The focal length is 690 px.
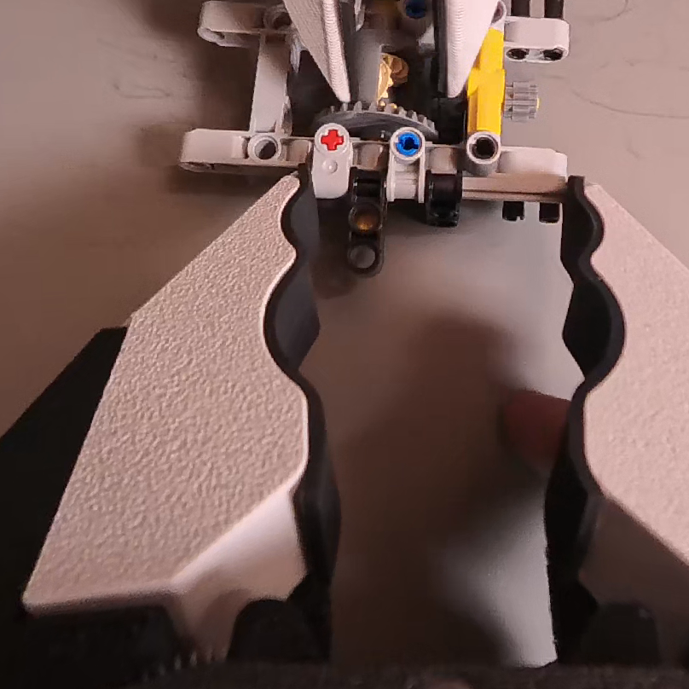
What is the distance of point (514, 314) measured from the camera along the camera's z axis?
155 millimetres

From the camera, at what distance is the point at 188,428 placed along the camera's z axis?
84 mm

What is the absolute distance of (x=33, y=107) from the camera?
18.3 cm

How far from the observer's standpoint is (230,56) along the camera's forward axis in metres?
0.179

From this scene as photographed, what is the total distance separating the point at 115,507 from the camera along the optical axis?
3.02 inches

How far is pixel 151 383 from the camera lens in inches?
3.53

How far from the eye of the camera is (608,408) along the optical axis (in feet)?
0.257

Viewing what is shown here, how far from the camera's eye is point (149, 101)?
17.9 centimetres
